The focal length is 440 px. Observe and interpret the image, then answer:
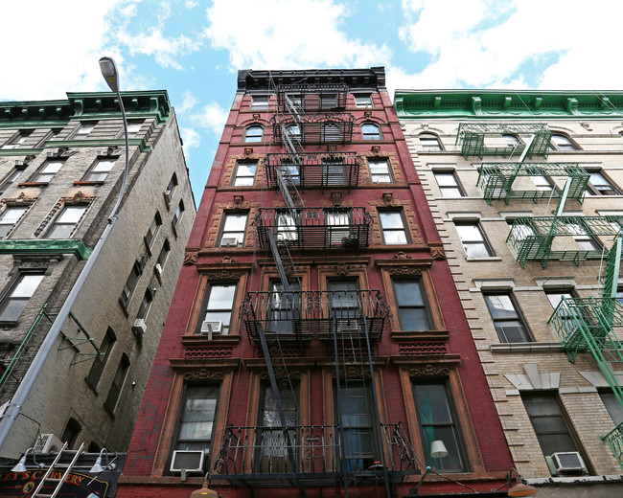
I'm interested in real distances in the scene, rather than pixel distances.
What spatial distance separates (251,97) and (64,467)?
67.1 ft

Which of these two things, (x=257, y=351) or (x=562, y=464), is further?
(x=257, y=351)

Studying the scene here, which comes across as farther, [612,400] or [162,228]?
[162,228]

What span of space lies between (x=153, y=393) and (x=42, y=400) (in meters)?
3.47

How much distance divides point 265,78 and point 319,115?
558cm

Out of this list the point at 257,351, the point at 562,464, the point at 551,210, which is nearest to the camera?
the point at 562,464

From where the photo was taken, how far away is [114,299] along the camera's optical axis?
16594mm

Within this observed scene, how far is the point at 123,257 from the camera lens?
17469mm

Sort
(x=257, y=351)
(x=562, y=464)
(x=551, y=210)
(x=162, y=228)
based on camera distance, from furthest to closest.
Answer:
(x=162, y=228), (x=551, y=210), (x=257, y=351), (x=562, y=464)

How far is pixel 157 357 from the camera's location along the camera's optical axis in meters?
12.1

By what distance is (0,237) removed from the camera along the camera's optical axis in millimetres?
16453

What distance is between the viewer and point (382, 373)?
11570 mm

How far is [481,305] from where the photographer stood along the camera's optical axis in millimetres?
13344

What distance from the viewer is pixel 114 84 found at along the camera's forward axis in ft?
31.9

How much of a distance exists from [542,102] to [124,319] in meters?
23.4

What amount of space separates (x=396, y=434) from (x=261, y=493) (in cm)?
329

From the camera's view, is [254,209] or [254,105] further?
[254,105]

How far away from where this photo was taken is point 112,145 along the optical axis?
2089 cm

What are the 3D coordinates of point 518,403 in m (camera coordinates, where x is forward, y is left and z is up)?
(11.01, -5.18, -3.88)

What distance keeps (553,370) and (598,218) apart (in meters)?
6.79

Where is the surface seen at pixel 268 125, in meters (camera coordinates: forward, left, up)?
(22.27, 2.16, 6.24)

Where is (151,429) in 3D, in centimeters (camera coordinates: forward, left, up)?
(1059, 385, -436)

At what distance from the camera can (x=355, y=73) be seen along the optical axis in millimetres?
25938
